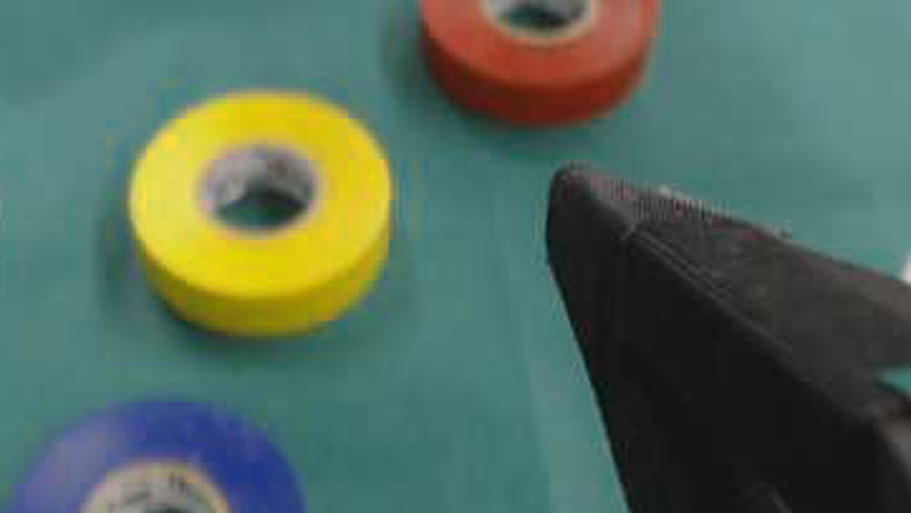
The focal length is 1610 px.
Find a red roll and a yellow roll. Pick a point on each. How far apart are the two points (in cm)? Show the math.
Red roll: at (538, 13), depth ≈ 52.6 cm
Yellow roll: at (235, 279), depth ≈ 43.8 cm
Gap across the image ≈ 12.7 cm
Depth gap = 52.6 − 43.8 = 8.8 cm
Distance = √(gap across the image² + depth gap²) = √(12.7² + 8.8²) = 15.5 cm
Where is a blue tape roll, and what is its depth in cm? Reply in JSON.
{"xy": [135, 461], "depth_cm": 40.2}
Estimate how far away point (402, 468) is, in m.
0.418
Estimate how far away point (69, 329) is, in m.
0.452
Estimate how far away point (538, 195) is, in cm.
47.7
